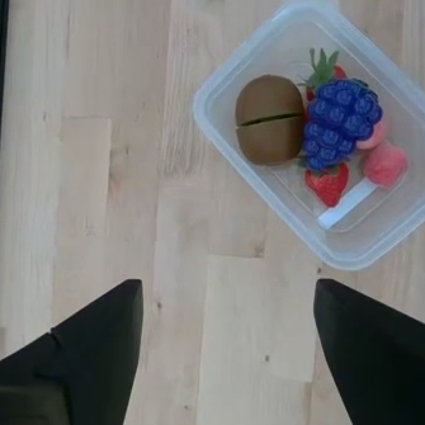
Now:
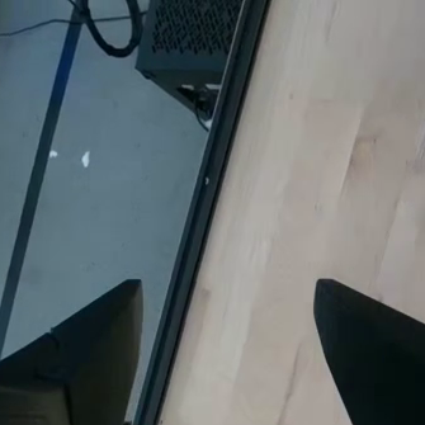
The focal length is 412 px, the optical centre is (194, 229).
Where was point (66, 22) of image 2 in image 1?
out of view
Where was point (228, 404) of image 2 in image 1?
out of view
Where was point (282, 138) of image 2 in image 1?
[43, 160]
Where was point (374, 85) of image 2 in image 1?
[118, 96]
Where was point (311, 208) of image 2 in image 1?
[83, 227]
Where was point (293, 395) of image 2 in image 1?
hidden
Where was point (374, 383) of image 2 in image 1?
on the gripper
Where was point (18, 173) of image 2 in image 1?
out of view
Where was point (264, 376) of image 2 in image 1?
hidden
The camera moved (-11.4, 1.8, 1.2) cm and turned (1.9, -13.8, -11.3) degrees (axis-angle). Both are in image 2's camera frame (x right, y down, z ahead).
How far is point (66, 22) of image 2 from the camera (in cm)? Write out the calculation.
Match in image 1: out of view, so can't triangulate
Depth by eye ≈ 162.2 cm
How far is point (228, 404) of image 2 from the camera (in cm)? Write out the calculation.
Match in image 1: out of view, so can't triangulate
Depth by eye ≈ 38.9 cm
